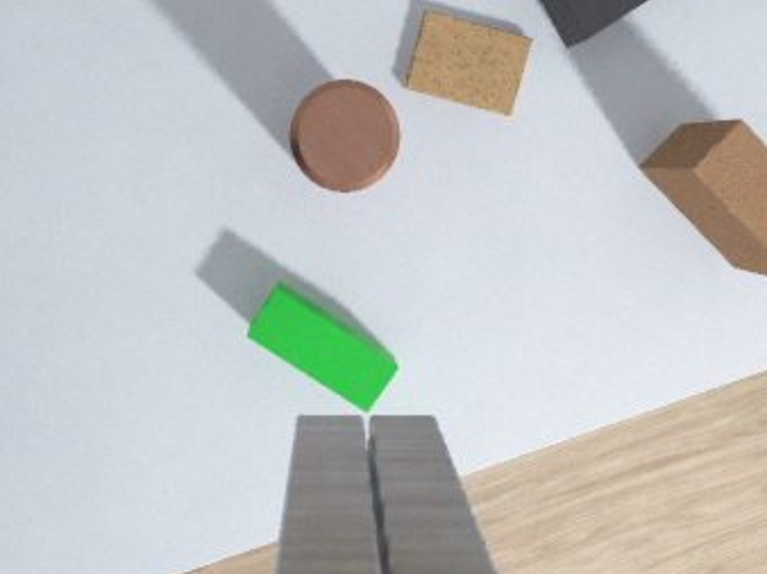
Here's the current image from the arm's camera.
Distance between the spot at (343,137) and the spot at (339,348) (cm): 16.1
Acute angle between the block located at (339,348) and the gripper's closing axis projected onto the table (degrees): 33
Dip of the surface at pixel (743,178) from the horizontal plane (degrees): 0
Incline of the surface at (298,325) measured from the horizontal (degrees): 0
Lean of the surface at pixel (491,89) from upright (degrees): 90
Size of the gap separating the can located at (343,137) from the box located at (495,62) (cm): 3.0
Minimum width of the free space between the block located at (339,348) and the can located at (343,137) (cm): 7.0
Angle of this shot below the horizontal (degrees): 78
